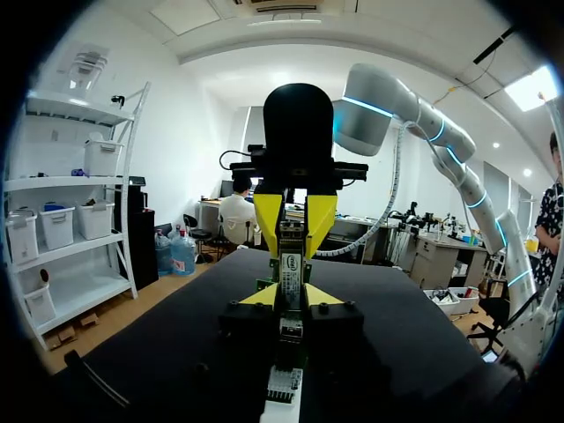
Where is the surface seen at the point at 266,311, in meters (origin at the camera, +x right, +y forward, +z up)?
(-0.011, 0.075, -0.043)

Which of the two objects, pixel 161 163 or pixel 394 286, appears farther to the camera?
pixel 161 163

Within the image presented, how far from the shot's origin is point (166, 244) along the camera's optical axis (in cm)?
161.0

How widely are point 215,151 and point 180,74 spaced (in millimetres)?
1527

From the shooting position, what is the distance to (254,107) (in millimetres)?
3116

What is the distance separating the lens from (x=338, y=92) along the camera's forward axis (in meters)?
2.290

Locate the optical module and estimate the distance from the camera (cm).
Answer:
(289, 269), 10.6 cm

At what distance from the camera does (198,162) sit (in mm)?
2543

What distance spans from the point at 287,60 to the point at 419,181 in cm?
282.1

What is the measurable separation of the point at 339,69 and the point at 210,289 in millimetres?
2532

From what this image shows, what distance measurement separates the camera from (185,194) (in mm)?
2379

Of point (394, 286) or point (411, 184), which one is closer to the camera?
point (394, 286)

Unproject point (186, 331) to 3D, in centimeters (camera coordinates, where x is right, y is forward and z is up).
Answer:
(-18.0, 23.6, -20.1)

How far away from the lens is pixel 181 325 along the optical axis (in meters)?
0.246

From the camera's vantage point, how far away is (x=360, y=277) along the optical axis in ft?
1.917

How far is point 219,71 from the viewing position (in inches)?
74.33

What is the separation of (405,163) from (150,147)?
3828 mm
